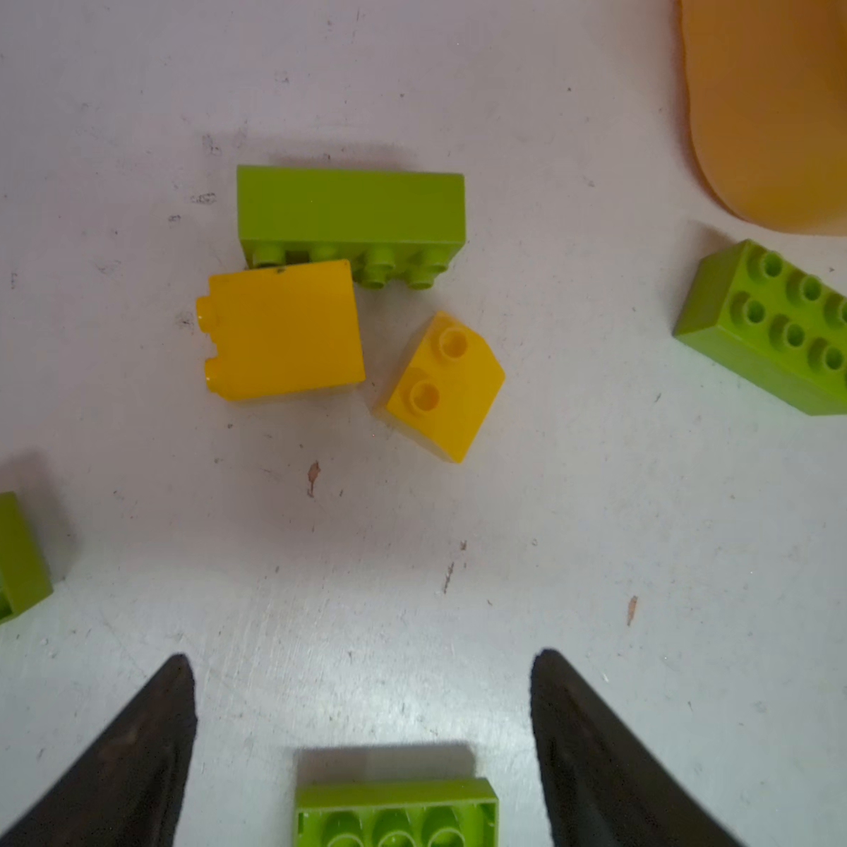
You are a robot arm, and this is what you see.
If the image were spun a whole turn in its own plane, would the green brick @ (377, 219) lie to the right or left of the green lego @ (769, 322)? -> Left.
To bring the green lego @ (769, 322) within the gripper's grasp, should the gripper travel toward the camera image's left side? -> No.
